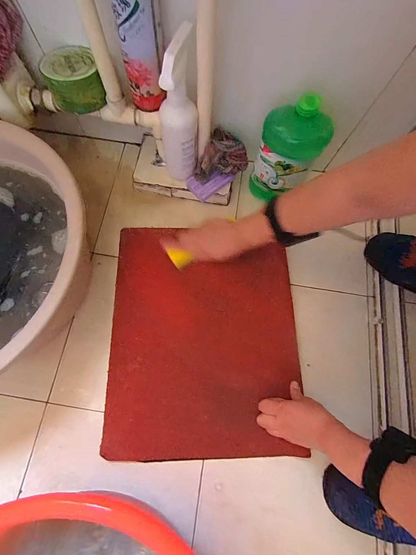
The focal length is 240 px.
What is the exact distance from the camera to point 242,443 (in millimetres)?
434

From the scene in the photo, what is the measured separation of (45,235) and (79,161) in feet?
0.84

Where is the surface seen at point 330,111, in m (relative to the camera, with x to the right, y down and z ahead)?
(0.243, -0.329, 0.485)

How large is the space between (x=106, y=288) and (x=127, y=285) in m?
0.06

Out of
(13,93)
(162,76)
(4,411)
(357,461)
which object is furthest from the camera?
(4,411)

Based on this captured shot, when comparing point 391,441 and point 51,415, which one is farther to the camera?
point 51,415

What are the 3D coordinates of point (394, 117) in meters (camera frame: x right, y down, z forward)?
(0.347, -0.297, 0.458)

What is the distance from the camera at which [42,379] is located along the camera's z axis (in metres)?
0.44

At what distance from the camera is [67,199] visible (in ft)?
1.27

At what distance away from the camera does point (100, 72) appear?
381mm

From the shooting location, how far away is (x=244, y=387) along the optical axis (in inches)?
18.44

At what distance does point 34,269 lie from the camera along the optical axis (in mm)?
408

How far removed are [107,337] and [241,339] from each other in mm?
278

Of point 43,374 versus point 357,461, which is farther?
point 43,374

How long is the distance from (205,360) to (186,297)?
0.14 metres

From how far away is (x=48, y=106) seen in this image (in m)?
0.44

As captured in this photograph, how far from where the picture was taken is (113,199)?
564mm

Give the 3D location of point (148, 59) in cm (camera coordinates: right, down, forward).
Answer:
(-9.1, -33.0, 36.2)

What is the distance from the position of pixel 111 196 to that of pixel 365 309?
619mm

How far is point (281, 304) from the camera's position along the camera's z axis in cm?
52.7

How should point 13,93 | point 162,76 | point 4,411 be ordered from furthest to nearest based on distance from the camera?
point 4,411
point 13,93
point 162,76

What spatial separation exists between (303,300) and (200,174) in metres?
0.35
